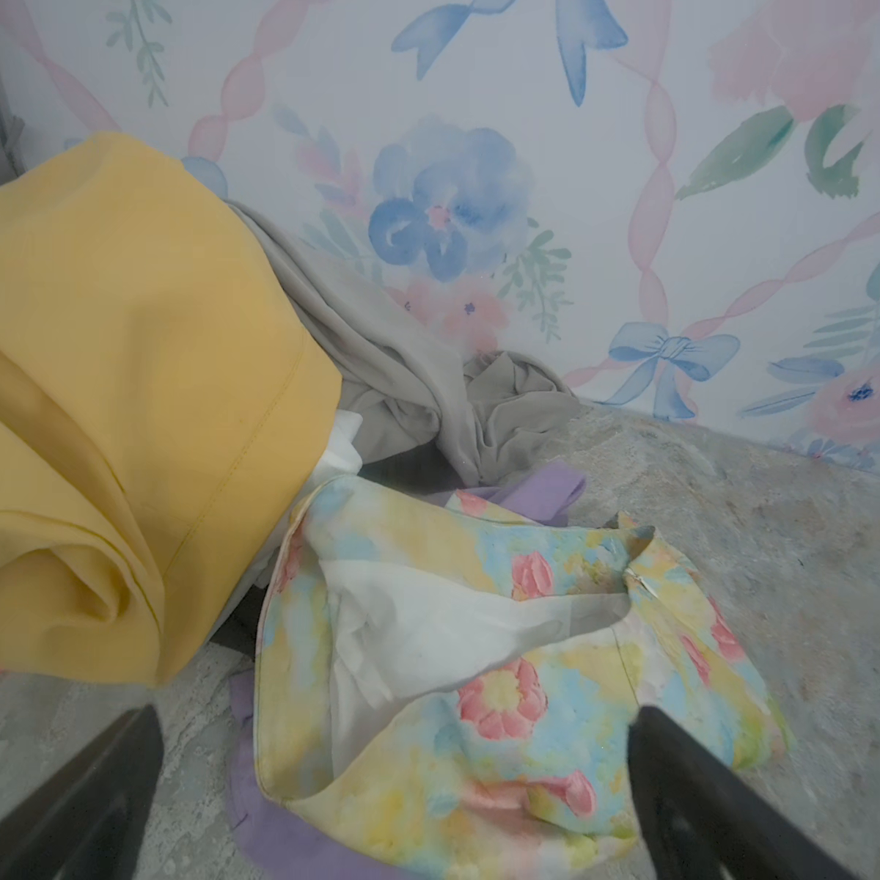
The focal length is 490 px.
* **nearest to tool tip (the pastel floral cloth located at (560, 709) vs the grey cloth located at (384, 357)):** The pastel floral cloth.
* **the yellow cloth located at (43, 427) in-plane fingertip correction:** Left by 14.9 centimeters and up by 0.0 centimeters.
* **remaining stroke from the fingertips to the yellow cloth located at (43, 427):** 13.6 centimeters.
